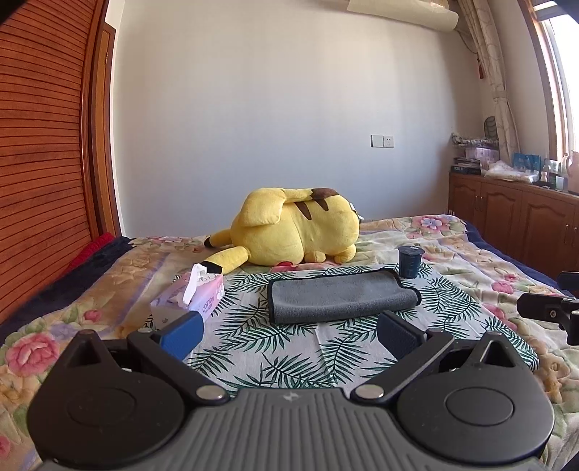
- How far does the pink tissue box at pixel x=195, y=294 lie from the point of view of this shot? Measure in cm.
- 43.7 cm
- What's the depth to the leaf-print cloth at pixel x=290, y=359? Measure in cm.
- 35.3 cm
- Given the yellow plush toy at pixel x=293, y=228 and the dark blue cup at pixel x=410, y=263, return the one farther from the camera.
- The yellow plush toy
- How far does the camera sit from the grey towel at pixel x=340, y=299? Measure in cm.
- 49.1 cm
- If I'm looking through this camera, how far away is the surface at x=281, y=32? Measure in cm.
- 131.3 cm
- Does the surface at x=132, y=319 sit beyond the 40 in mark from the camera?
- No
